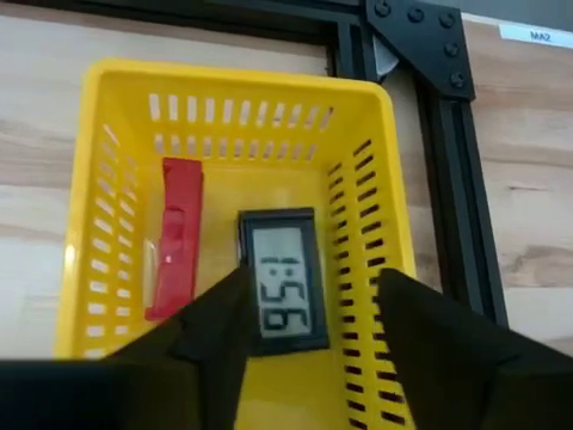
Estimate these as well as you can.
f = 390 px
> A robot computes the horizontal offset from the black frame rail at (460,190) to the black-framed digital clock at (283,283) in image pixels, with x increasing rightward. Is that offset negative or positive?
Negative
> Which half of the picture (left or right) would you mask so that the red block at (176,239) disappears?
Left
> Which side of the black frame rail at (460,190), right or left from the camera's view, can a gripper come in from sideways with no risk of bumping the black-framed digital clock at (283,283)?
Right
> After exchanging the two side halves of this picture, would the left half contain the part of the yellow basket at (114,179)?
No
